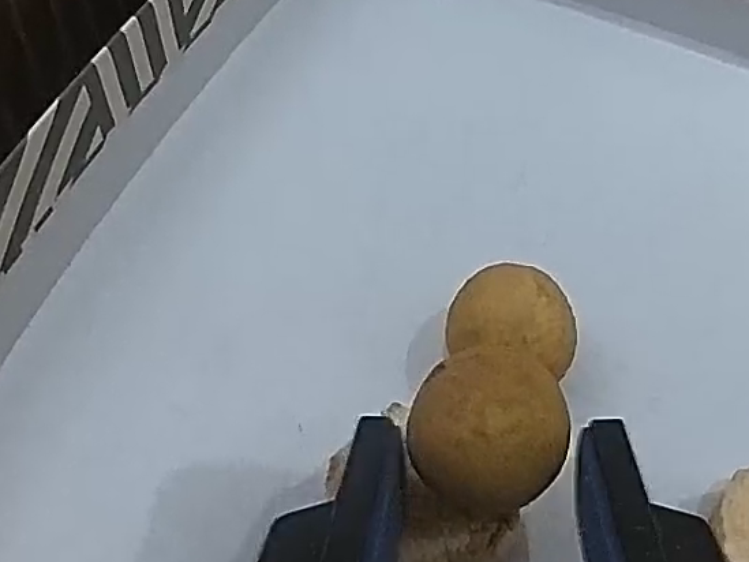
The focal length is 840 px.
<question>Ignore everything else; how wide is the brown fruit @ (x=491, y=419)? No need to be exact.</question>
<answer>2 centimetres</answer>
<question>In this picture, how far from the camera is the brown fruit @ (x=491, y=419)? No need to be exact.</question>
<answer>11 centimetres</answer>
